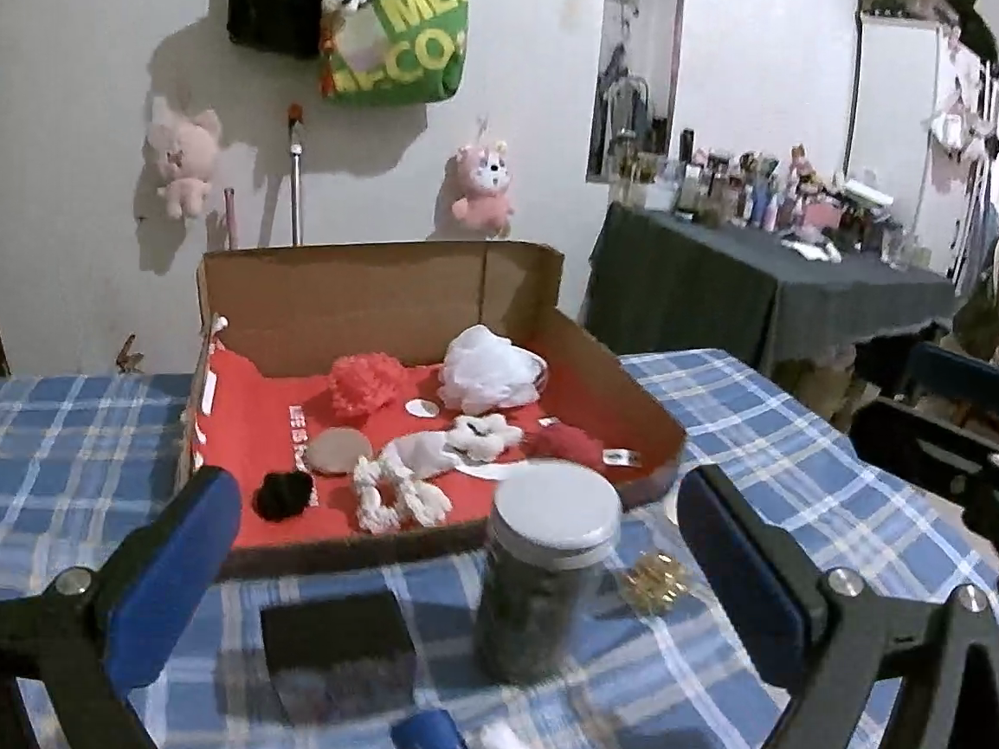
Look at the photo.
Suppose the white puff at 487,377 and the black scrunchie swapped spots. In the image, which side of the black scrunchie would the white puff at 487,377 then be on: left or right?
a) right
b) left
b) left
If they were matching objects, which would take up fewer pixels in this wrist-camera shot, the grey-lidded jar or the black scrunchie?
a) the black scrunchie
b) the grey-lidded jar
a) the black scrunchie
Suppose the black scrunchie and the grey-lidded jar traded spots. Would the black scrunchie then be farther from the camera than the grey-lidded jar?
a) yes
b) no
b) no
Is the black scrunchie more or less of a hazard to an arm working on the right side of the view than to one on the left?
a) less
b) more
a) less
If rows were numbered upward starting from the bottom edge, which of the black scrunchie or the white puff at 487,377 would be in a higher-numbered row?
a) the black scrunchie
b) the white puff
b) the white puff
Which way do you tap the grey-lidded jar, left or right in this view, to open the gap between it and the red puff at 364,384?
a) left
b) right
b) right
